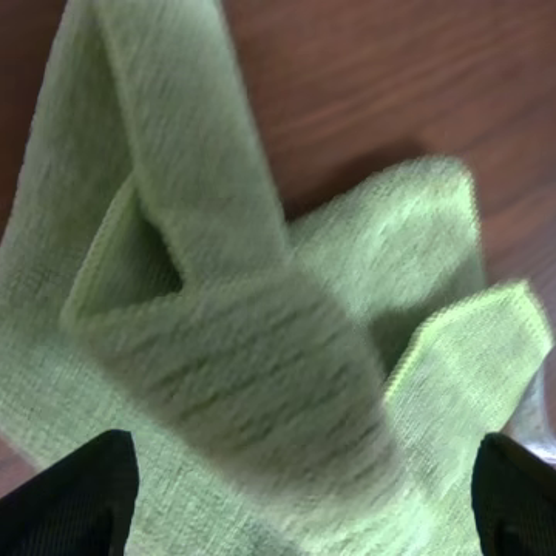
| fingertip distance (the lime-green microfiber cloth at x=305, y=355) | 2.4cm. |
